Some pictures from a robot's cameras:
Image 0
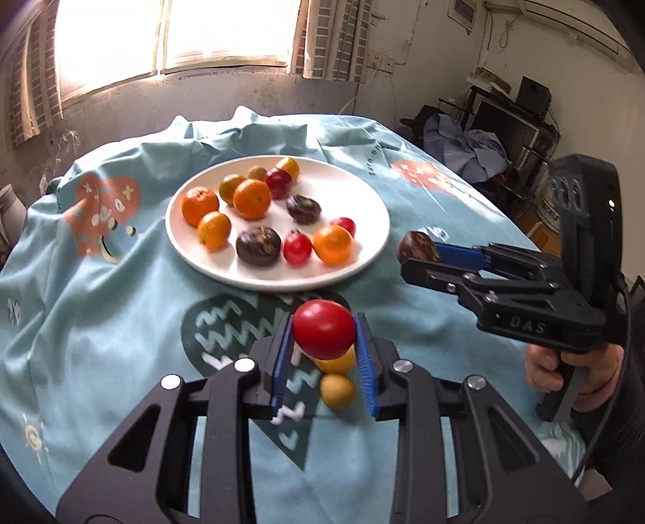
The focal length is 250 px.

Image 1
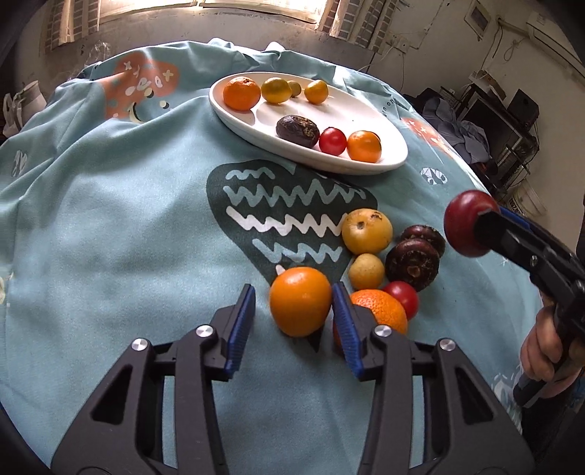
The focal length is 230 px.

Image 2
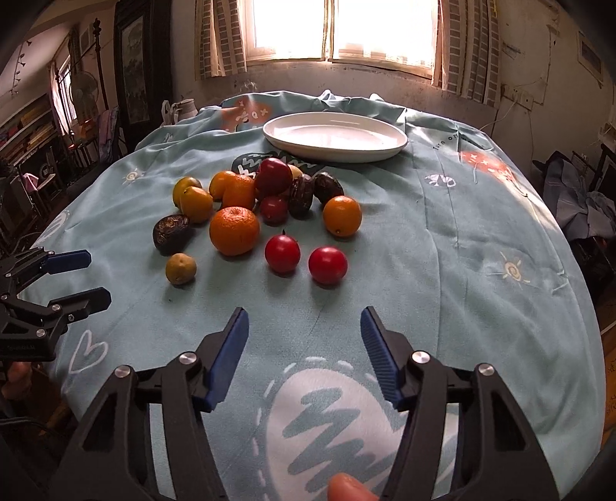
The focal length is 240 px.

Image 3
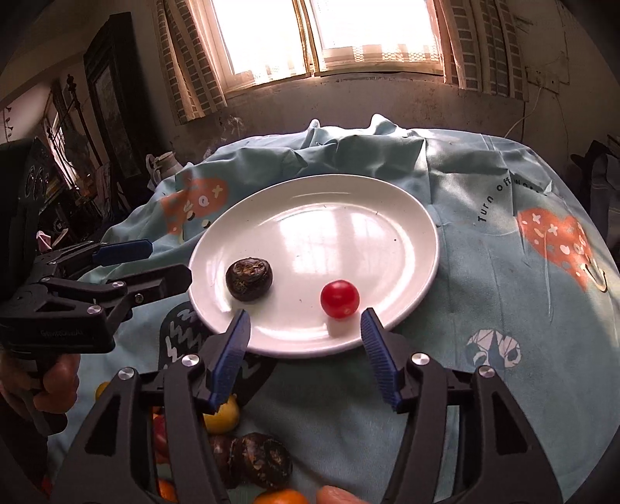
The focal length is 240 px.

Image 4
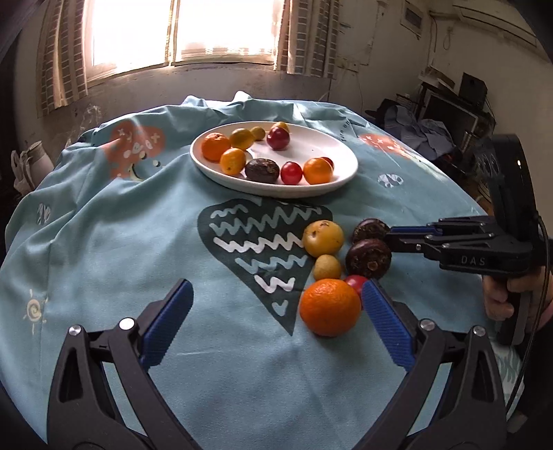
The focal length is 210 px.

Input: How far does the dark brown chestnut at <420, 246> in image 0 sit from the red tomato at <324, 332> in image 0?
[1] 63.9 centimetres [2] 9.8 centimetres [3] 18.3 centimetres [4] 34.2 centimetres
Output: 2
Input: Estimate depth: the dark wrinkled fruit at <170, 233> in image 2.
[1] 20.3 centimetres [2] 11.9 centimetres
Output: 1
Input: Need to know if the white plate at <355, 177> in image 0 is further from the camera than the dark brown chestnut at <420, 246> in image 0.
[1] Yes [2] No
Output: 1
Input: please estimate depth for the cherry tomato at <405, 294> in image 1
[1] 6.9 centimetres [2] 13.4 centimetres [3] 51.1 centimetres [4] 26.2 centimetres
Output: 2
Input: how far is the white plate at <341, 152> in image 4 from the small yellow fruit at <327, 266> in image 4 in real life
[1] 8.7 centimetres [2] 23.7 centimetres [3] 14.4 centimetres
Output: 2
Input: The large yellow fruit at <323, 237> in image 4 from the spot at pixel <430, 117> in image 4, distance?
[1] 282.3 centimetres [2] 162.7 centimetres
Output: 2
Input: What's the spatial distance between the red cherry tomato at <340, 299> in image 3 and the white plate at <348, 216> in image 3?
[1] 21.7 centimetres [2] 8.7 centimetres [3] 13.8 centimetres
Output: 3
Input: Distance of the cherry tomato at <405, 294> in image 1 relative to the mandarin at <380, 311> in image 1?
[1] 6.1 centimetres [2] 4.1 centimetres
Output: 2
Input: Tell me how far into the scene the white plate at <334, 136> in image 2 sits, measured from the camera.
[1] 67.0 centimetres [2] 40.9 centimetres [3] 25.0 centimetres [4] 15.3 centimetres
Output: 2
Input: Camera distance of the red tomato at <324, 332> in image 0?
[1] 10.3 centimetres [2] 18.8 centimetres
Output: 1
